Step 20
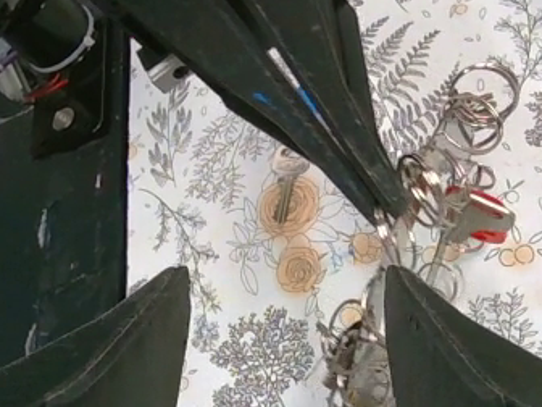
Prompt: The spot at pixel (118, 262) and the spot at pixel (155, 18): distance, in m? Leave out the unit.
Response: 0.277

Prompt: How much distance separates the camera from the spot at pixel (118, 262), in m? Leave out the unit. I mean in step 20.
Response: 0.413

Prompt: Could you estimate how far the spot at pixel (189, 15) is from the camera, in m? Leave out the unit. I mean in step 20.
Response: 0.159

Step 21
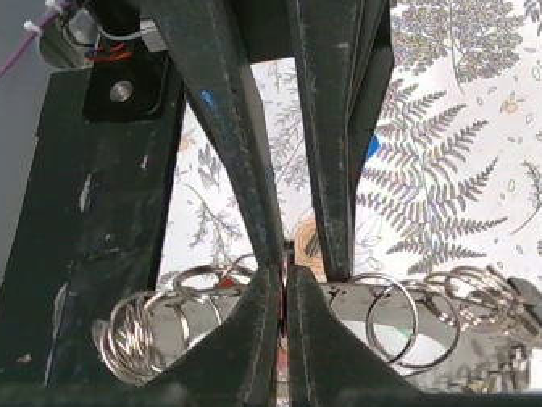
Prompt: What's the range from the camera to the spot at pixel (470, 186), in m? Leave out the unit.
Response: 0.409

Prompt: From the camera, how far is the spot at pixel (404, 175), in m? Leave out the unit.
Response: 0.426

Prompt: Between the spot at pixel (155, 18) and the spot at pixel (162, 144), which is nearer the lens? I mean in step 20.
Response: spot at pixel (155, 18)

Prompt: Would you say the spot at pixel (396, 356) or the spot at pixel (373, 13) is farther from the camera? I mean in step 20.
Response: spot at pixel (373, 13)

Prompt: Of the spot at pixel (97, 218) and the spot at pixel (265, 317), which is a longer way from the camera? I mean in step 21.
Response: spot at pixel (97, 218)

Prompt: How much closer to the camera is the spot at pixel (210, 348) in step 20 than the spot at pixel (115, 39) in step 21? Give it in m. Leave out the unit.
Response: 0.177

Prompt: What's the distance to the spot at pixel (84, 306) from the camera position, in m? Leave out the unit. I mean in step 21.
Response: 0.450

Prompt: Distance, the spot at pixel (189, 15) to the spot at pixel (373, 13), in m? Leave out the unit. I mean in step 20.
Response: 0.276

